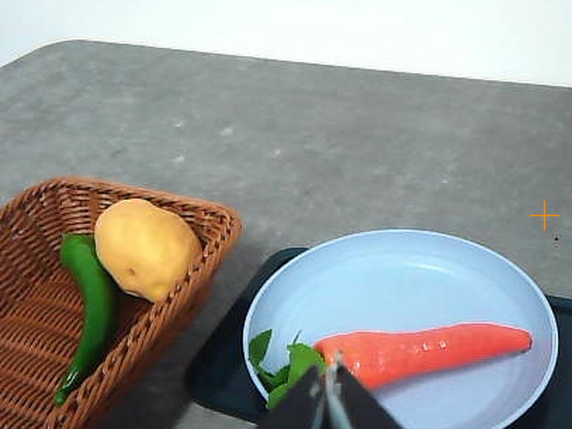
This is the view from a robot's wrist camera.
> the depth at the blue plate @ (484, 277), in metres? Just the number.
0.436
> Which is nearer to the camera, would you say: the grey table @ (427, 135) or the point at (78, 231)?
point at (78, 231)
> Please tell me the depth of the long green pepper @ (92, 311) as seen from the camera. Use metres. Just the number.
0.433
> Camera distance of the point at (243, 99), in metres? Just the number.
0.778
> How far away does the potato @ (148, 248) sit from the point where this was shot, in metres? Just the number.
0.439
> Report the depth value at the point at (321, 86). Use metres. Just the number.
0.785
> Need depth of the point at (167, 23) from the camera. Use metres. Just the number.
0.927
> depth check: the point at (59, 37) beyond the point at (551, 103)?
yes
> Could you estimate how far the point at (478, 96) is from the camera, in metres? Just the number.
0.716
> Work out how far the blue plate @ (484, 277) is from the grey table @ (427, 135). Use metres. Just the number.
0.252
